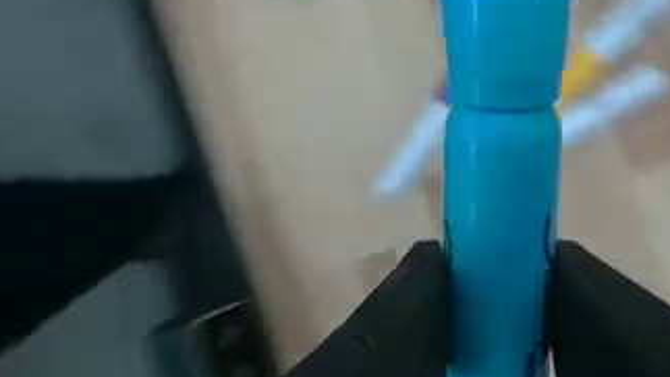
Prompt: I'd like the distance from the camera to pixel (x=245, y=359). (Unit: cm) Return JSON.
Response: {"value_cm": 31.5}

Prompt: what depth is pixel (x=316, y=282) at
(Unit: cm) Return JSON.
Response: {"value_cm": 32.3}

Prompt: In terms of distance to the camera, which is greater: pixel (x=393, y=361) or pixel (x=181, y=291)? Return JSON.
Response: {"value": "pixel (x=181, y=291)"}

Prompt: distance from pixel (x=393, y=361) to pixel (x=500, y=85), in cm? Return JSON.
Response: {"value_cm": 3.9}

Prompt: Measure how far pixel (x=415, y=183) and pixel (x=316, y=282) are from each other. (Unit: cm) Return JSON.
Response: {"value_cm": 6.9}

Prompt: Is pixel (x=500, y=85) more remote from the camera than pixel (x=637, y=170)? Return JSON.
Response: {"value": false}

Prompt: How far is it from pixel (x=181, y=291) over to pixel (x=637, y=170), in cm? Return JSON.
Response: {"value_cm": 20.1}

Prompt: Distance of pixel (x=415, y=183) from the lens, in cm? Return JSON.
Response: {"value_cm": 29.7}

